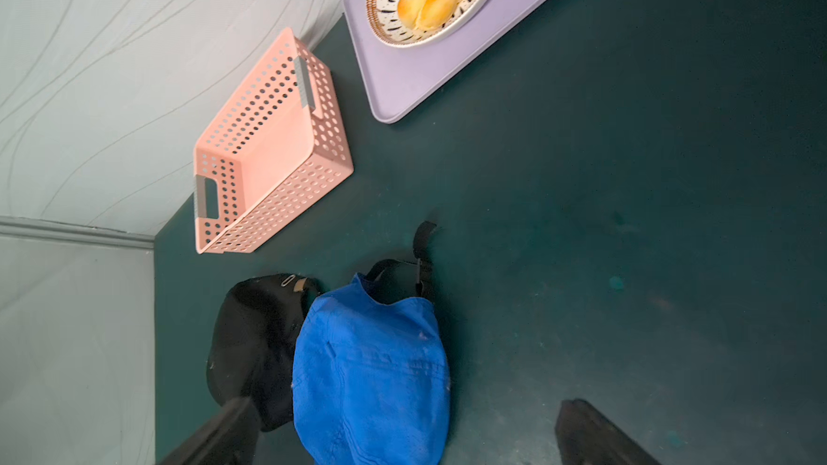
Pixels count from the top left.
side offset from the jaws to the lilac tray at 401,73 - 0.4 cm to the left.
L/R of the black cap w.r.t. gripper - Left.
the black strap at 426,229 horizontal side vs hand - Right.
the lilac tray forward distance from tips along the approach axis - 39.4 cm.
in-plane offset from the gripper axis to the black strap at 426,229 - 2.5 cm to the right and 6.1 cm down.
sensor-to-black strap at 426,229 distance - 35.3 cm.
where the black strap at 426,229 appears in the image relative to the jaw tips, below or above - Above.
